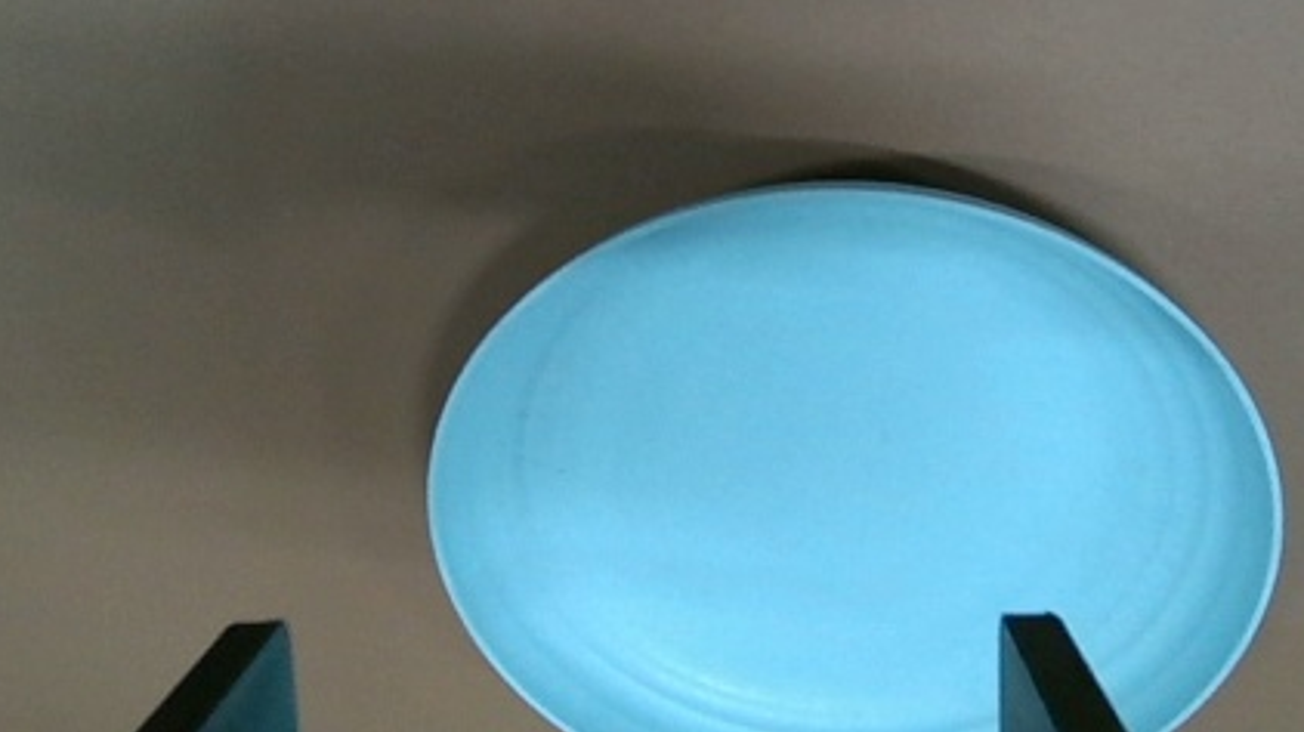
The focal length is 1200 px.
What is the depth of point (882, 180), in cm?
26.2
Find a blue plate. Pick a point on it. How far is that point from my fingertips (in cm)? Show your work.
Where the fingertips would meet: at (652, 631), depth: about 16.4 cm
Blue plate: at (808, 430), depth: about 29.3 cm
Forward = object depth - fingertip depth = 29.3 - 16.4 = 12.9 cm
Right of the fingertips: about 3.0 cm
Down from the fingertips: about -0.2 cm
Total distance = sqrt(forward^2 + right^2 + down^2) = sqrt(12.9^2 + 3.0^2 + (-0.2)^2) = 13.2 cm
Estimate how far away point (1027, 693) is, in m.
0.132
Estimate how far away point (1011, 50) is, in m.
0.245
